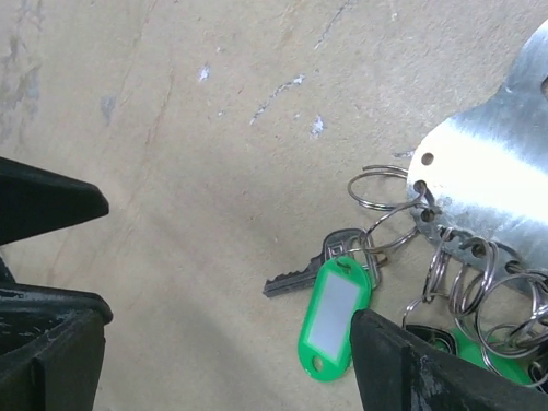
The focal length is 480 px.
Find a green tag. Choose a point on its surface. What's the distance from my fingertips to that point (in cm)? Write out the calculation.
Where the fingertips would meet: at (226, 318), depth ≈ 15.0 cm
Green tag: at (340, 297), depth ≈ 16.9 cm
Forward = object depth - fingertip depth = 16.9 - 15.0 = 1.9 cm
Right of the fingertips ≈ 4.0 cm
Down from the fingertips ≈ -0.5 cm
Straight-line distance = √(forward² + right² + down²) = √(1.9² + 4.0² + (-0.5)²) = 4.5 cm
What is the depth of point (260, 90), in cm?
19.4
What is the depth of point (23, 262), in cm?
37.7
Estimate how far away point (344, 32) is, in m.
0.166
